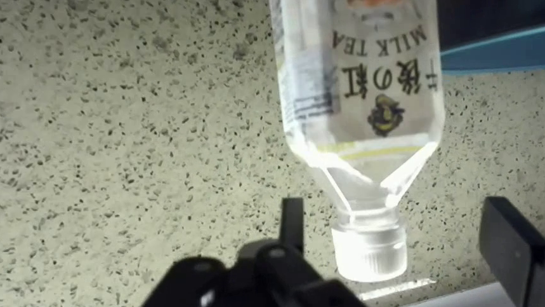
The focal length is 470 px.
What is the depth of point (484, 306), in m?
0.393
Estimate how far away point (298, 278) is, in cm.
10.9
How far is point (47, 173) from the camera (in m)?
0.274
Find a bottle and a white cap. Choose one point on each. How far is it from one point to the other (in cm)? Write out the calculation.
Bottle: at (340, 136), depth: about 16.2 cm
White cap: at (371, 250), depth: about 17.9 cm
Gap across the image: about 4.5 cm
Depth gap = 17.9 - 16.2 = 1.7 cm
Total distance = sqrt(gap across the image^2 + depth gap^2) = sqrt(4.5^2 + 1.7^2) = 4.8 cm
